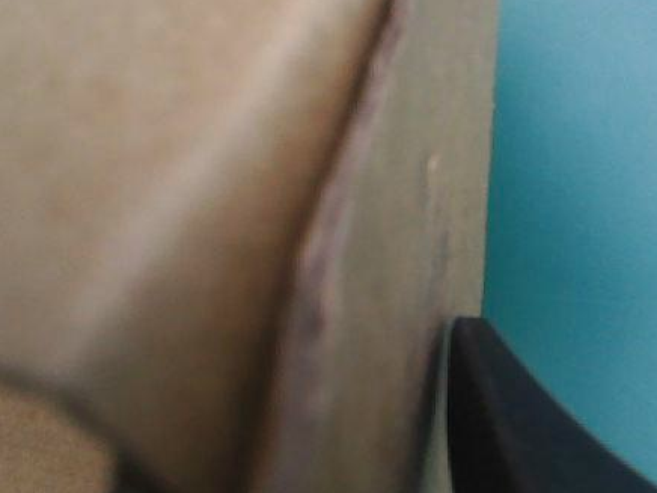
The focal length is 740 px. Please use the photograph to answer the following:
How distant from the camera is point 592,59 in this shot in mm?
200

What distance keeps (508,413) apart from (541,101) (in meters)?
0.137

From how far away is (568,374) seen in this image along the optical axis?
21.1cm

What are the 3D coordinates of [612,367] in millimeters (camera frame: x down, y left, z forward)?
(34, -79, 207)

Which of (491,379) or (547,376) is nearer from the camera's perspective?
(491,379)

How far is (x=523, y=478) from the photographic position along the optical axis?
0.077m

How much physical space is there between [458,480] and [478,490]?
0.045 ft

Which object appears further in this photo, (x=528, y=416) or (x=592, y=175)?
(x=592, y=175)

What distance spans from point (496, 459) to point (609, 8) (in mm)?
155

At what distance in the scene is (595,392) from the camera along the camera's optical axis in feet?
0.687

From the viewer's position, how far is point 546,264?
0.210 m

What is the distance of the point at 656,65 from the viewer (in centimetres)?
19.6

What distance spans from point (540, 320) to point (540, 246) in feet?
0.069

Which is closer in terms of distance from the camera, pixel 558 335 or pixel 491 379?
pixel 491 379

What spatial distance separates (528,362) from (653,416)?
3.6cm

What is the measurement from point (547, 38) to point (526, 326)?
8.2cm

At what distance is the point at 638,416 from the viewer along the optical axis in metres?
0.207

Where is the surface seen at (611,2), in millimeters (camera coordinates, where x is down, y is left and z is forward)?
(-67, -78, 197)

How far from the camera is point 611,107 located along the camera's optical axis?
200 mm

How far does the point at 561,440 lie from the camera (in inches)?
3.30

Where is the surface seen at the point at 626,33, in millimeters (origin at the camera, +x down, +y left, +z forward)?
(-58, -82, 197)
